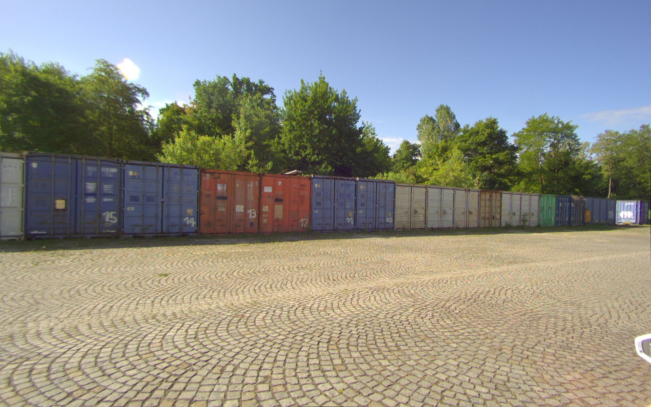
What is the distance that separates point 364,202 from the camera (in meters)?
17.1

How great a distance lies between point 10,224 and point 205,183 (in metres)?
5.82

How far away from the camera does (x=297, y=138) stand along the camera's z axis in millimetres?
36932

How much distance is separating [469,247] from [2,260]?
12695mm

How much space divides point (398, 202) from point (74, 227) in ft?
46.8

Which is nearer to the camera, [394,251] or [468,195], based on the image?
[394,251]

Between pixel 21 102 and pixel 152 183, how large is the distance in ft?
70.7

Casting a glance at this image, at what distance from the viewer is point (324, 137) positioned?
129ft

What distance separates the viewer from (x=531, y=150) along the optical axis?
5155 centimetres

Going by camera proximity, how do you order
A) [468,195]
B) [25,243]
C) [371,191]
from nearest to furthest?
[25,243]
[371,191]
[468,195]

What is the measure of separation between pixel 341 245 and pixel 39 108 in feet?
90.3

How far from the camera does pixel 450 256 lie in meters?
9.93

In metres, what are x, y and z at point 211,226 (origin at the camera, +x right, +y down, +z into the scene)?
(-4.59, 0.79, 13.19)

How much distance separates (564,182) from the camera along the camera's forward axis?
52265 millimetres

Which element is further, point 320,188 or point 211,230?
point 320,188

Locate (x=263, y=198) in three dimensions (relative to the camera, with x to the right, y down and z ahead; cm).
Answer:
(-274, -31, 1425)

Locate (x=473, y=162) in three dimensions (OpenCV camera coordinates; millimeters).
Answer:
(20298, -5757, 46507)

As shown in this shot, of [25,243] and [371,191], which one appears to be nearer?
[25,243]

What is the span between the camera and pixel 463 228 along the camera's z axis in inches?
788

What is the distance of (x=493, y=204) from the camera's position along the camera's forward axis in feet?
75.0

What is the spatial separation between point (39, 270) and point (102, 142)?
90.8 feet

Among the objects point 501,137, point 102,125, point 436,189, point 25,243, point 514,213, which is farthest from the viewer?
point 501,137

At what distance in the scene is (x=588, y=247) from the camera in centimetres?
1320
